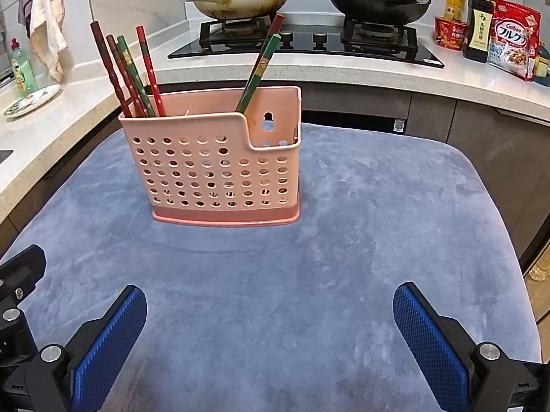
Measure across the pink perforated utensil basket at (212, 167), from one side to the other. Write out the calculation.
Actual size ~ 15.8 cm
Edge pixels: (209, 89), (215, 226)
Size in pixels = sqrt((215 - 209)**2 + (226 - 89)**2) = 137 px
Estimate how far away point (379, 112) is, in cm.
67.9
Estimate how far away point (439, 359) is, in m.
0.07
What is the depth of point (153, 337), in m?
0.26
